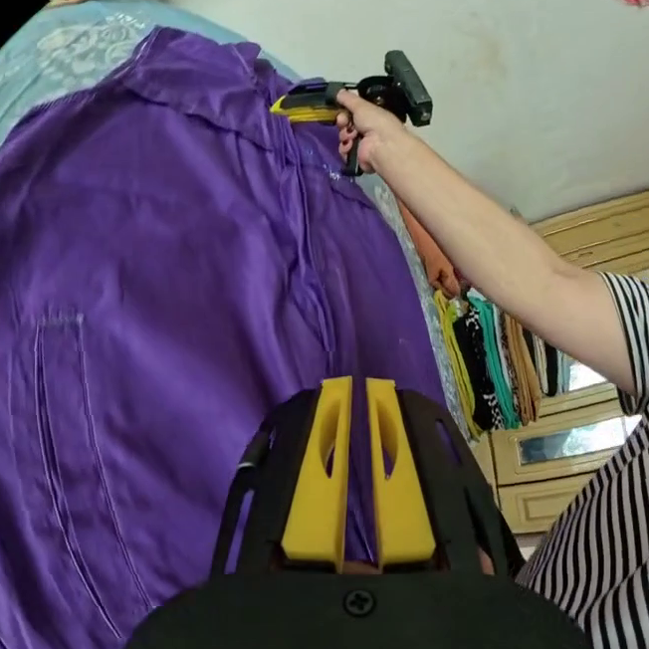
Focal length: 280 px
Q: depth from camera for the surface at column 156, row 353
(Unit: centimetres) A rough figure will do. Format: JSON
A: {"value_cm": 14}
Q: Tell me the distance between the camera and the surface at column 287, row 523. (Unit: centimetres) A rough figure will do. Format: JSON
A: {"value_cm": 6}
Q: Which is further into the scene, the surface at column 193, row 494 or the surface at column 217, row 228? Format: JSON
A: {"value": "surface at column 217, row 228"}
Q: I want to know how far the surface at column 463, row 324 is from the camera. (Unit: centimetres) A rough figure will do. Format: JSON
A: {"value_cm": 59}
Q: Depth reading at the surface at column 386, row 325 (centimetres)? A rough figure will do. Format: JSON
A: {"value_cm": 37}
Q: What's the distance to the surface at column 385, row 270 from the camera position (centimetres)? A rough figure will do. Format: JSON
A: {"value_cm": 43}
